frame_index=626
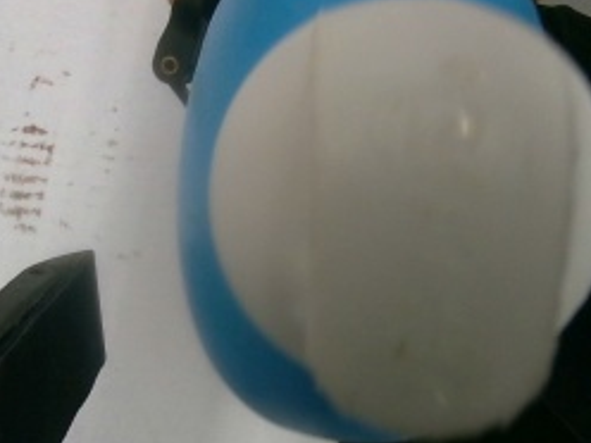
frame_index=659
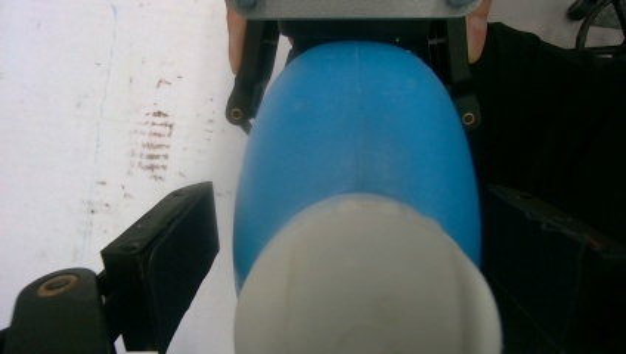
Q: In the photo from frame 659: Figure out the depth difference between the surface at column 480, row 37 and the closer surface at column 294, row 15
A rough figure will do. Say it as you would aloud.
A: Five centimetres.
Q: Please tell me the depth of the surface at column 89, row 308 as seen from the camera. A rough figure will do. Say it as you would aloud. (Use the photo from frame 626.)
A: Nine centimetres.
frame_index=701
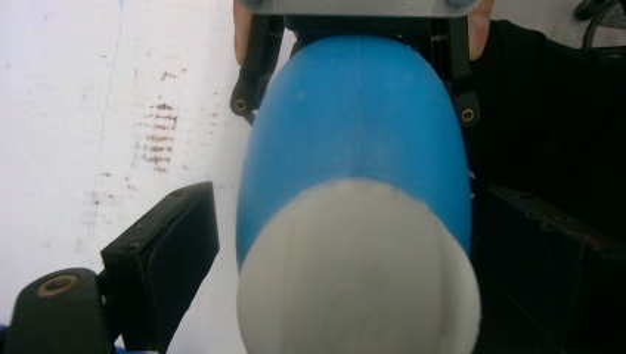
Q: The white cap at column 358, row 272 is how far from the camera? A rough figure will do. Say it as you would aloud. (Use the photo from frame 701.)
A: Six centimetres.
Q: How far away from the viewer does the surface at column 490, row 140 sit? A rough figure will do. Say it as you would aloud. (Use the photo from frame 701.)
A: Forty-four centimetres.
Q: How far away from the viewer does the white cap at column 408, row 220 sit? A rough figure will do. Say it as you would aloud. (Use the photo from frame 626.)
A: Seven centimetres.
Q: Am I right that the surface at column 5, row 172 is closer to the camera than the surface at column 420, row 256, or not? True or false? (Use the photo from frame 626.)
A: False.
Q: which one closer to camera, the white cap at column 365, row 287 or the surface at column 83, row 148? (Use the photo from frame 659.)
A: The white cap at column 365, row 287.
